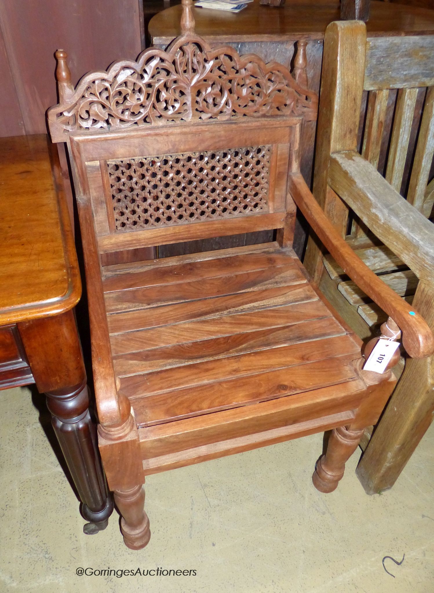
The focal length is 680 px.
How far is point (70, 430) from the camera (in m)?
1.288
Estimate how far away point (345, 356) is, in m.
1.408
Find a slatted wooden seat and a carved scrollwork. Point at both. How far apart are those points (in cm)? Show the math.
Slatted wooden seat: pixel (220, 332), depth ≈ 143.9 cm
Carved scrollwork: pixel (181, 91), depth ≈ 145.3 cm
Gap across the image ≈ 51.9 cm
Depth gap = 145.3 - 143.9 = 1.4 cm
Distance = √(gap across the image² + depth gap²) = √(51.9² + 1.4²) = 51.9 cm
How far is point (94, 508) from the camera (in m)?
1.504
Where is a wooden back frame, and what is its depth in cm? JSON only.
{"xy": [177, 144], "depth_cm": 147.0}
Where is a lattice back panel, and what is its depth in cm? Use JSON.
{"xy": [188, 187], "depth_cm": 155.5}
